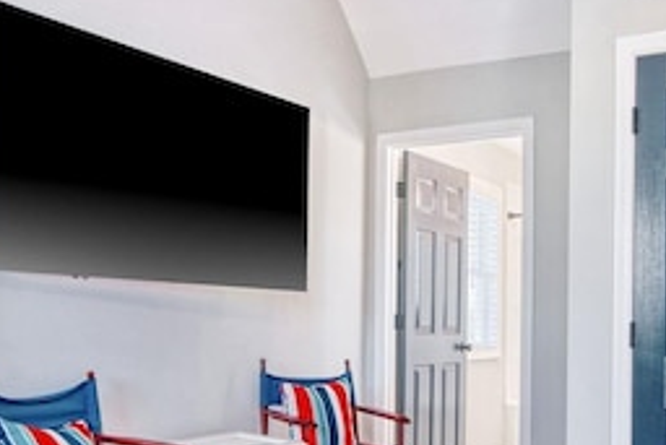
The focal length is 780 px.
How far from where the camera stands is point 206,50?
3521mm

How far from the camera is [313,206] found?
13.4 feet

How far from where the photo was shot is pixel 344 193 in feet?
14.3

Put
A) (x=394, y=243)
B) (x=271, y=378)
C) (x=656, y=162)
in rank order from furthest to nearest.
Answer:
(x=394, y=243) > (x=271, y=378) > (x=656, y=162)

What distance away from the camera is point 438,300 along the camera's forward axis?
482 centimetres

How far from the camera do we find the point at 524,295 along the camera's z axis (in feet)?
13.2

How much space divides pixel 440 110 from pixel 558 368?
1.54m

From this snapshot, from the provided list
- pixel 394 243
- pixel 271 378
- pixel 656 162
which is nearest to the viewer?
pixel 656 162

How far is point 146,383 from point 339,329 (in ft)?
4.47

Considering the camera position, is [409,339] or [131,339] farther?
[409,339]

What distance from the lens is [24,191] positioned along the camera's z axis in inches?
99.0

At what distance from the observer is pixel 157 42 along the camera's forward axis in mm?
3282

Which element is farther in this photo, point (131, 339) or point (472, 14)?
point (472, 14)

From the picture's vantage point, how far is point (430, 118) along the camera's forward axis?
4.41 m

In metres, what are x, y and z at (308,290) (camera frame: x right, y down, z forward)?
(-0.12, 0.36, 4.00)

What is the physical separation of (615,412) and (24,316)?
84.2 inches

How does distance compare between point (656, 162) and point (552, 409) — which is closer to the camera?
point (656, 162)

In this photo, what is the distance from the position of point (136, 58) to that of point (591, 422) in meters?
2.17

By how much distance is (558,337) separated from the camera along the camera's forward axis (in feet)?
12.8

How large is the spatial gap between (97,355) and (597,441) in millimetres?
1913

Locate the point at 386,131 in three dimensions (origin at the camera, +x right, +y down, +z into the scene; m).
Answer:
(0.31, -0.51, 4.55)

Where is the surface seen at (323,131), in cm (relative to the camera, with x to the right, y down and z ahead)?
(-4, -47, 422)

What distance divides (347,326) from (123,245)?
1759 millimetres
